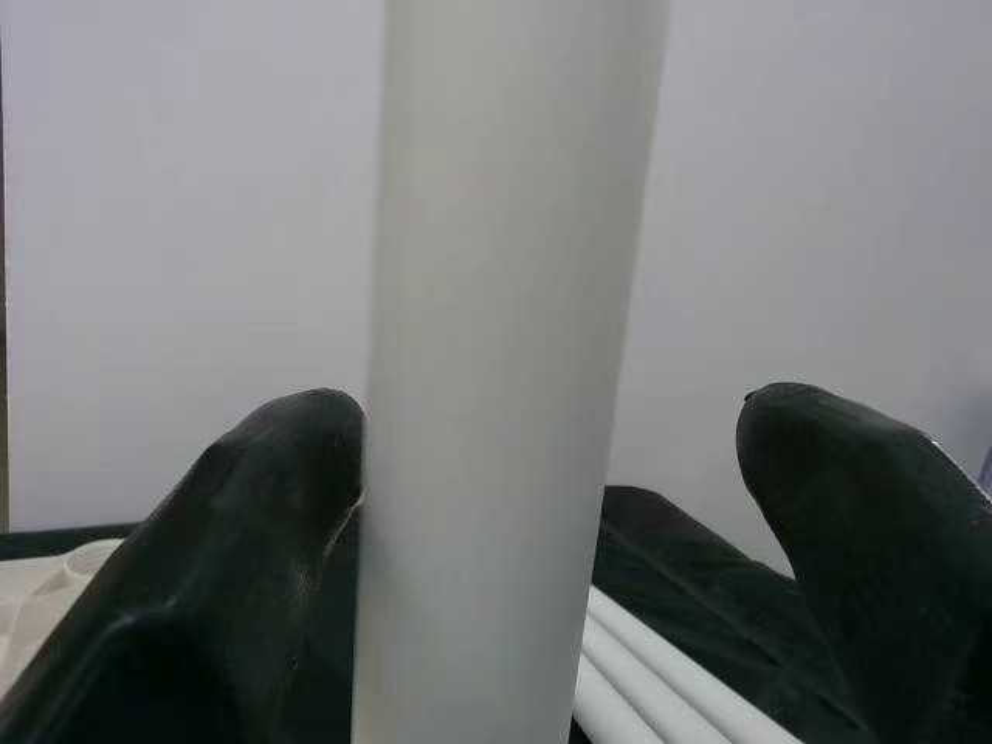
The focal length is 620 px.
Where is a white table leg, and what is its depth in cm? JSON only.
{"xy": [496, 388], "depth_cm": 7.8}
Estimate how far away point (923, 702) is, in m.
0.061
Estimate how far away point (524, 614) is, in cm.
8.6
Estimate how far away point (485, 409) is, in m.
0.079
